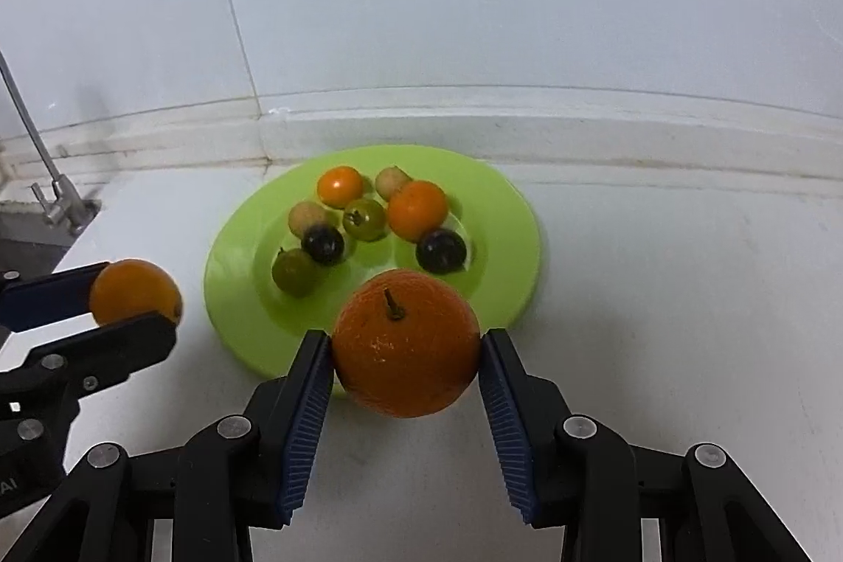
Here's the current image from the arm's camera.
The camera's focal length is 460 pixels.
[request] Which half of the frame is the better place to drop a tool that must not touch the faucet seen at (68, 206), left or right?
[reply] right
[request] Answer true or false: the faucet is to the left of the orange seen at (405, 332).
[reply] true
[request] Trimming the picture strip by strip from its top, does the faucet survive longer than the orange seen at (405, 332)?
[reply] no
